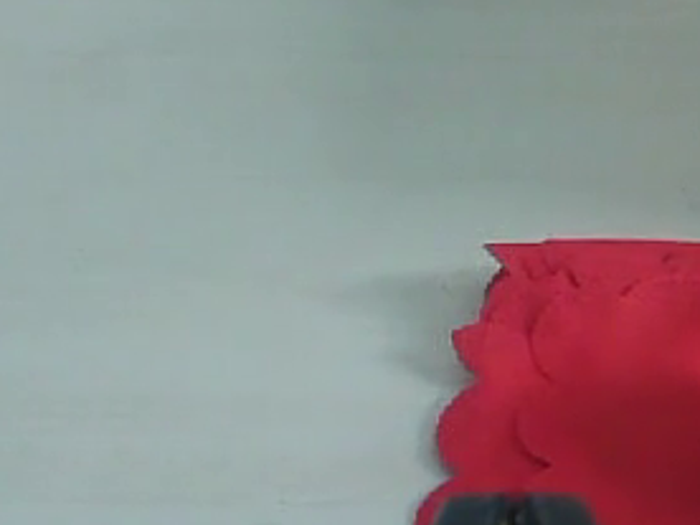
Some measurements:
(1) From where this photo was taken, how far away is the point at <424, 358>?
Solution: 41.9 cm
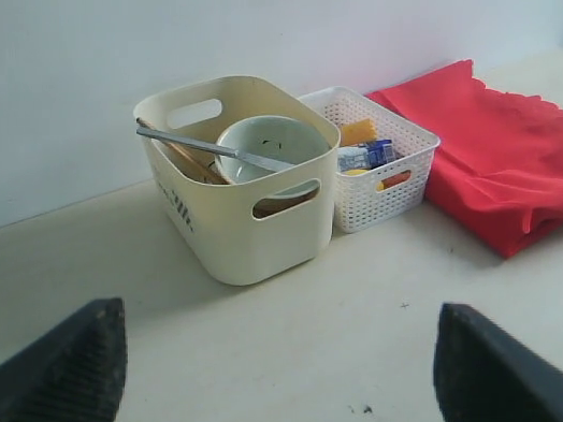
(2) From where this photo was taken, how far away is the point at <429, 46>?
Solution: 89.0 cm
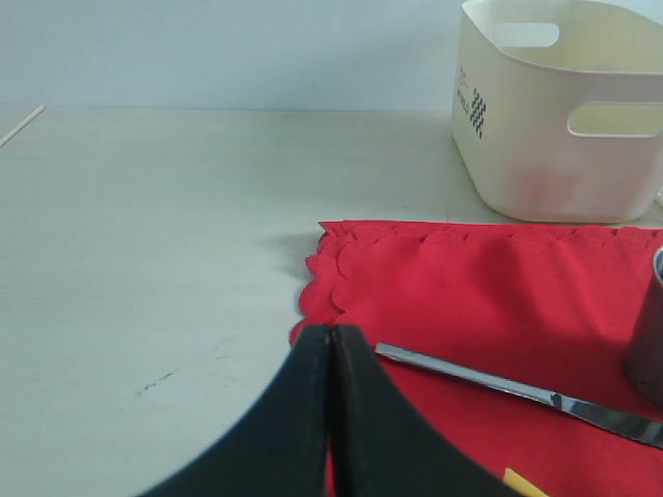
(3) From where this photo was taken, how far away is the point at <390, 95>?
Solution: 66.7 cm
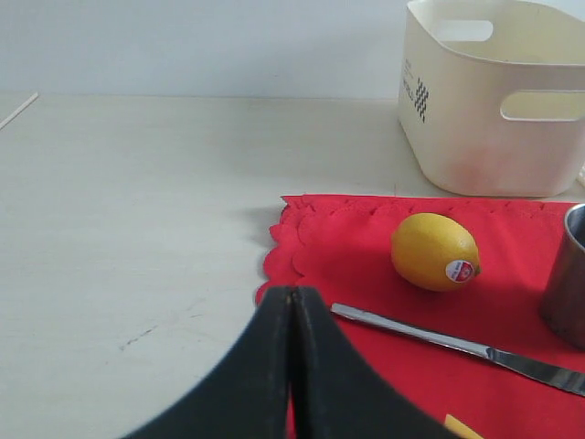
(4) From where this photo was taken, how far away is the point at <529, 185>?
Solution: 45.4 cm
